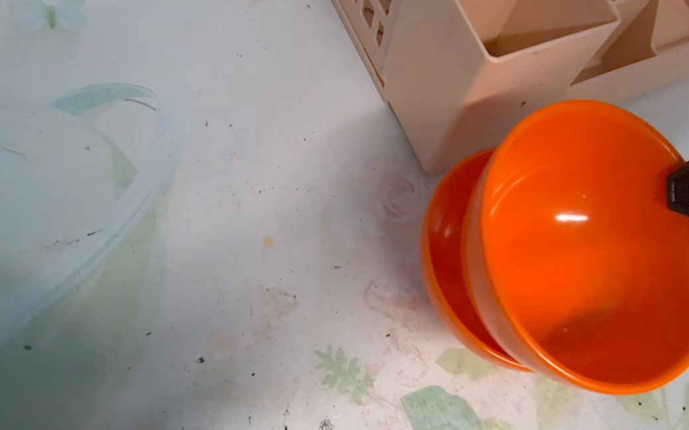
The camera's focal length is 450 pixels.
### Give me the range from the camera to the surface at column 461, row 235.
8 in

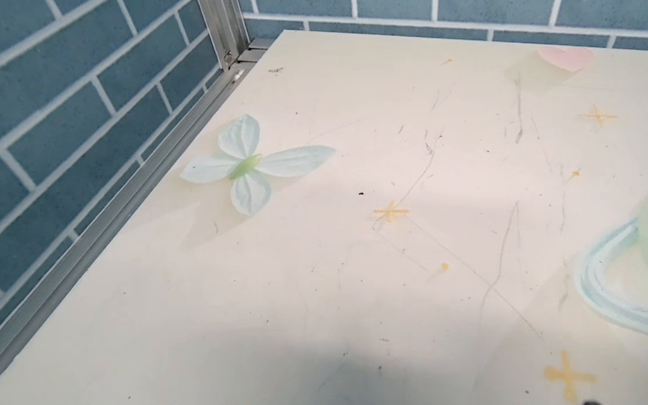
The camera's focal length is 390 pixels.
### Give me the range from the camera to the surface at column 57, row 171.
14 in

